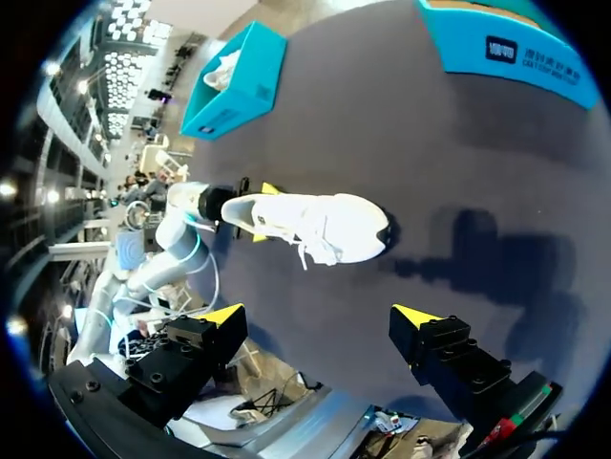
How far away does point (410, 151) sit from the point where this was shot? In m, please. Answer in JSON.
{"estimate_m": 0.263}
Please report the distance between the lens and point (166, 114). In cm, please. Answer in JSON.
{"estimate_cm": 409.3}
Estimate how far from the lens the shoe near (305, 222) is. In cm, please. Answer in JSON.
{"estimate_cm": 27.6}
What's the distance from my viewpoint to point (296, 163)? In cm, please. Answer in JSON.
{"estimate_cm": 39.1}
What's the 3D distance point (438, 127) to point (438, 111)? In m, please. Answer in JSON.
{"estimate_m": 0.030}
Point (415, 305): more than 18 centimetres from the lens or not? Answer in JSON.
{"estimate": true}
